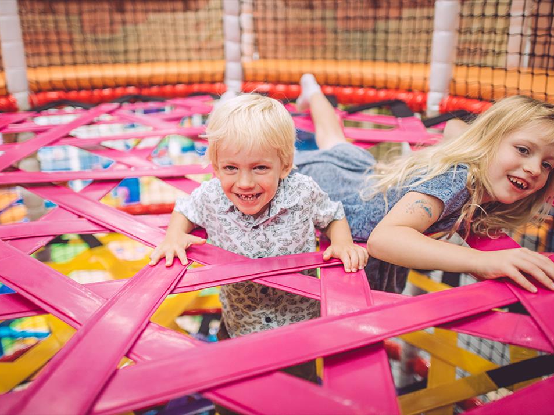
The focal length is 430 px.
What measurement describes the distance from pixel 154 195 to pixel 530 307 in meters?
2.81

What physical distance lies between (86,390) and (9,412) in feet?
0.26

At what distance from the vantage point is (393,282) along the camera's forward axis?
1.13m

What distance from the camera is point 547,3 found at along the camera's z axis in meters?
2.69

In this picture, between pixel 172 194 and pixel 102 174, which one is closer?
pixel 102 174

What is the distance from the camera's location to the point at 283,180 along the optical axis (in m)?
0.88

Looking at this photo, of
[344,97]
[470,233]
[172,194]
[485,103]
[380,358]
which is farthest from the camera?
[172,194]

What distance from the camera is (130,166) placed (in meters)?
1.34

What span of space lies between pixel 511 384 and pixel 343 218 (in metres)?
0.45

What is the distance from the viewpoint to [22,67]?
1995 millimetres

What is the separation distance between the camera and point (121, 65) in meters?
2.47

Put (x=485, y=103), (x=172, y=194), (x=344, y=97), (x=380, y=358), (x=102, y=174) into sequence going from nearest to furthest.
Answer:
(x=380, y=358)
(x=102, y=174)
(x=485, y=103)
(x=344, y=97)
(x=172, y=194)

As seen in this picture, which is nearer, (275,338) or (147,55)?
(275,338)

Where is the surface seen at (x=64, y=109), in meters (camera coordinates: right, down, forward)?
(-1.04, -0.48, 2.08)

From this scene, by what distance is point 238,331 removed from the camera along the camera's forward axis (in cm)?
94

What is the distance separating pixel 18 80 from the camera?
1.99 meters

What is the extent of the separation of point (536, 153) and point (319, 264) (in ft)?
1.58

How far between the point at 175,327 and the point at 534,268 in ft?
4.24

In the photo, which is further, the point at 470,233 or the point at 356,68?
the point at 356,68

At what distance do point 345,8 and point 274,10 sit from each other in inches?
21.2

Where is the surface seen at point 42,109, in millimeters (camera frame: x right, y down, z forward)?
(-1058, -442, 1907)

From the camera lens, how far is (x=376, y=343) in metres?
0.57

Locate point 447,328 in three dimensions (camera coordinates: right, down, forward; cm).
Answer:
(25, 18, 64)
